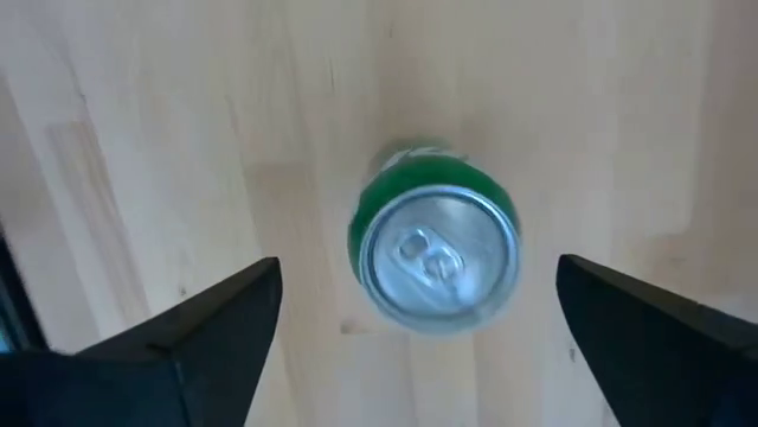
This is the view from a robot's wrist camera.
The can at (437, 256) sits 2 cm from the gripper's fingertips.
